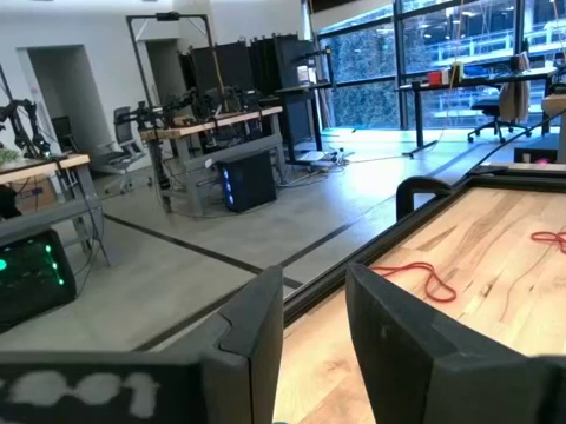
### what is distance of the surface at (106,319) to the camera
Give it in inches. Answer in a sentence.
In camera coordinates, the surface at (106,319) has a depth of 87.2 inches.

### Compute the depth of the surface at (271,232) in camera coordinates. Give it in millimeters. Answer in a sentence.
Relative to the camera, the surface at (271,232) sits at a depth of 3104 millimeters.

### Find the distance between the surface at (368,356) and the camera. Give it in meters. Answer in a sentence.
Looking through the camera, the surface at (368,356) is about 0.087 meters away.

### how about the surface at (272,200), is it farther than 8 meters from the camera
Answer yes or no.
no

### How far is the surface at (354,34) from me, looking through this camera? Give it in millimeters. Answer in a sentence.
From the viewpoint of this photo, the surface at (354,34) is 5341 millimeters away.

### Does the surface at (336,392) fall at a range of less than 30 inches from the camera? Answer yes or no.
yes

